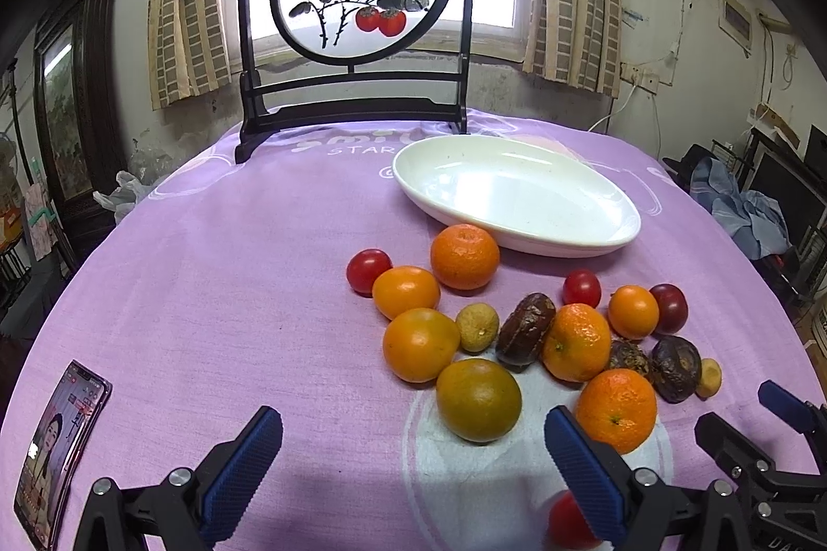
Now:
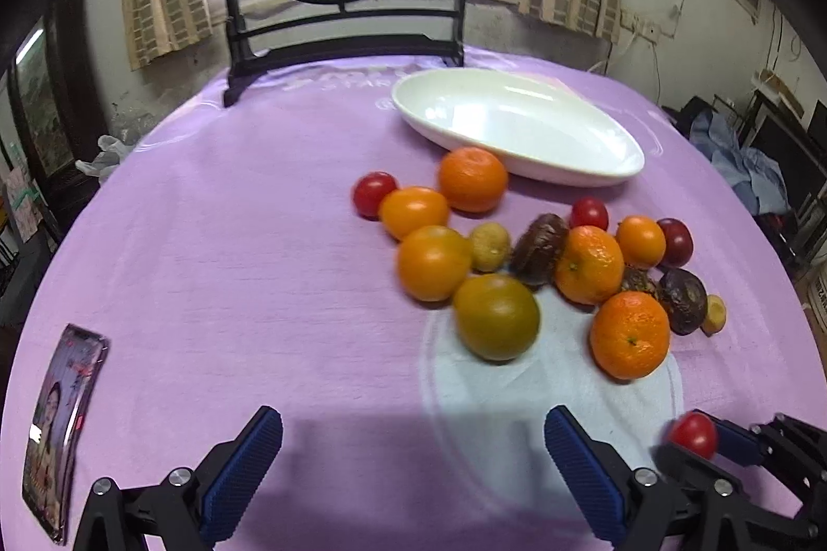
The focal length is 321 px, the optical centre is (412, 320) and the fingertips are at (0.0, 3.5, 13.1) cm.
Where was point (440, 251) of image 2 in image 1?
[424, 335]
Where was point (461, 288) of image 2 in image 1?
[445, 371]
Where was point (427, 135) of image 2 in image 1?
[424, 209]
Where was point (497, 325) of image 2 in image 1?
[476, 410]
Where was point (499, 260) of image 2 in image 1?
[486, 341]
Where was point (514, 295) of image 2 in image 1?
[494, 381]
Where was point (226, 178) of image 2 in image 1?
[229, 241]
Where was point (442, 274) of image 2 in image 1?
[426, 359]
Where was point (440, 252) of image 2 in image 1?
[424, 337]
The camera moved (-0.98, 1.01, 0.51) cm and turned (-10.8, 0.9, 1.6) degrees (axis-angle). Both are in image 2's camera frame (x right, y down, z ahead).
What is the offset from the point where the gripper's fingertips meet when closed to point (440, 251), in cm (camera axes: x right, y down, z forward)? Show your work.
Match in image 1: (424, 335)
Lens distortion: small
Without the rotation = (424, 335) rotated by (10.8, -0.9, -1.6) degrees = (419, 274)
Disparity in y = 274 - 251 = 23 px
Pixels from centre = 274 - 320 = -46 px
Depth = (focal length * move down - pixels from centre * move ahead) / disparity = (321 * 1.01 - (-46) * 0.51) / 23 = (324.21 - (-23.46)) / 23 = 347.67 / 23 = 15.1 cm
Right of the camera = (x - centre x) * depth / focal length = (440 - 412) * 15.1 / 321 = 1.3 cm
Down from the camera = (y - centre y) * depth / focal length = (251 - 320) * 15.1 / 321 = -3.2 cm
From the fingertips = (right, down, depth) - fingertips = (1.3, -3.2, 15.1) - (0.0, 3.5, 13.1) = (1.3, -6.7, 2.0) cm
Between the fingers? no
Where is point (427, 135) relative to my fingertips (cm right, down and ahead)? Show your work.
Match in image 1: (424, 209)
Lens distortion: too large to triangulate
Depth: about 21.7 cm
Right of the camera: about 1.2 cm
Down from the camera: about -14.2 cm
From the fingertips = (right, down, depth) - fingertips = (1.2, -14.2, 21.7) - (0.0, 3.5, 13.1) = (1.2, -17.7, 8.6) cm
Between the fingers? no
